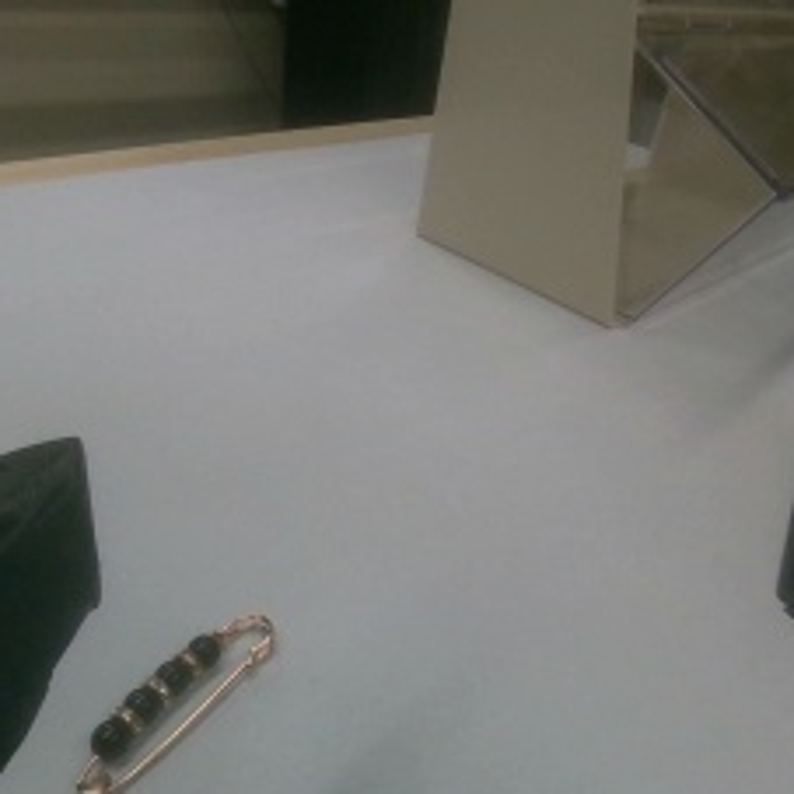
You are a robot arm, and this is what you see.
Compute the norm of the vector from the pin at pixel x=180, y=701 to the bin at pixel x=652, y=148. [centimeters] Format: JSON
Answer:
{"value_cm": 28.3}
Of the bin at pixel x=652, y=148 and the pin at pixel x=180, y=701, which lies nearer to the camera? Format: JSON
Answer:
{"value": "pin"}
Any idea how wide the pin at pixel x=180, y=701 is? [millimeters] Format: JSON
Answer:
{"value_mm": 14}
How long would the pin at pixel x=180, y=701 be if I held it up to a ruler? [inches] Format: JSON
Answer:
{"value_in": 2.2}
